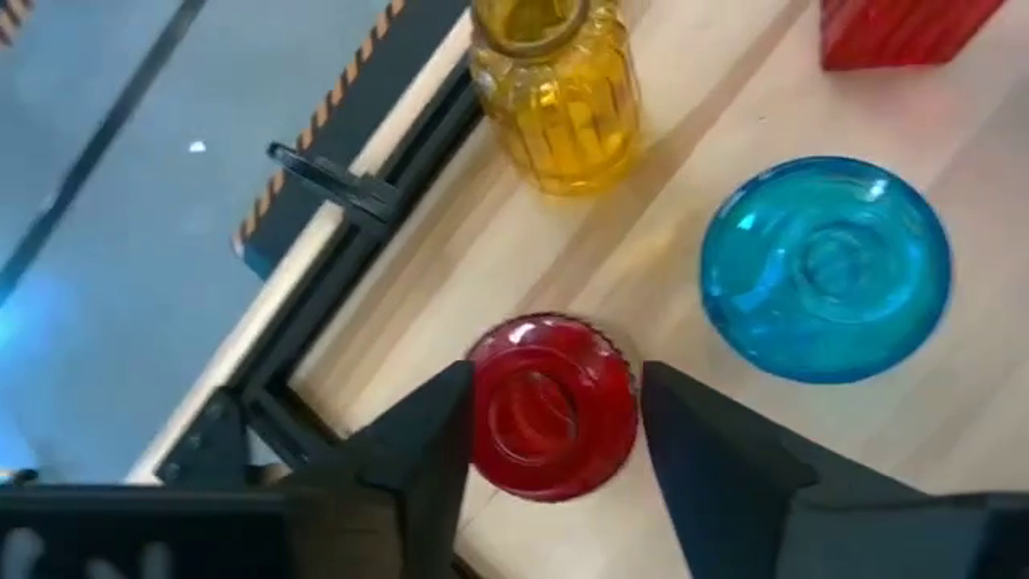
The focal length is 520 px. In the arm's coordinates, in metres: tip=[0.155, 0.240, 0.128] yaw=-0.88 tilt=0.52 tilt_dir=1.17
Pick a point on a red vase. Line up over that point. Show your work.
Red vase: at (547, 407)
Spot straight below the gripper: (577, 380)
Error right in the picture ~ -0.007 m
Error up in the picture ~ -0.006 m
Picture right, in the arm's axes = (cos(yaw), sin(yaw)) = (cos(-0.88), sin(-0.88)) = (0.637, -0.771)
Picture up, in the arm's axes = (-sin(yaw), cos(yaw)) = (0.771, 0.637)
Move = error right * picture right + error up * picture up = -0.007 * (0.637, -0.771) + (-0.006) * (0.771, 0.637) = (-0.009, 0.002) m
Goal = tip + move = (0.155, 0.240) + (-0.009, 0.002) = (0.146, 0.242) m
Distance to move = sqrt((-0.009)**2 + 0.002**2) = 0.009 m
Lined up already (within 0.02 m)? 0.009 < 0.02, so yes
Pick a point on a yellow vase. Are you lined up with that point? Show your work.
Yellow vase: at (555, 81)
Spot straight below the gripper: (577, 380)
Error right in the picture ~ -0.009 m
Error up in the picture ~ 0.092 m
Picture right, in the arm's axes = (cos(yaw), sin(yaw)) = (cos(-0.88), sin(-0.88)) = (0.637, -0.771)
Picture up, in the arm's axes = (-sin(yaw), cos(yaw)) = (0.771, 0.637)
Move = error right * picture right + error up * picture up = -0.009 * (0.637, -0.771) + 0.092 * (0.771, 0.637) = (0.065, 0.066) m
Goal = tip + move = (0.155, 0.240) + (0.065, 0.066) = (0.220, 0.306) m
Distance to move = sqrt(0.065**2 + 0.066**2) = 0.093 m
Lined up (within 0.02 m)? 0.093 >= 0.02, so no
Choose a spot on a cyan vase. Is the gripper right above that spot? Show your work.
Cyan vase: at (824, 266)
Spot straight below the gripper: (577, 380)
Error right in the picture ~ 0.065 m
Error up in the picture ~ 0.031 m
Picture right, in the arm's axes = (cos(yaw), sin(yaw)) = (cos(-0.88), sin(-0.88)) = (0.637, -0.771)
Picture up, in the arm's axes = (-sin(yaw), cos(yaw)) = (0.771, 0.637)
Move = error right * picture right + error up * picture up = 0.065 * (0.637, -0.771) + 0.031 * (0.771, 0.637) = (0.065, -0.030) m
Goal = tip + move = (0.155, 0.240) + (0.065, -0.030) = (0.220, 0.210) m
Distance to move = sqrt(0.065**2 + (-0.030)**2) = 0.072 m
Lined up (within 0.02 m)? 0.072 >= 0.02, so no
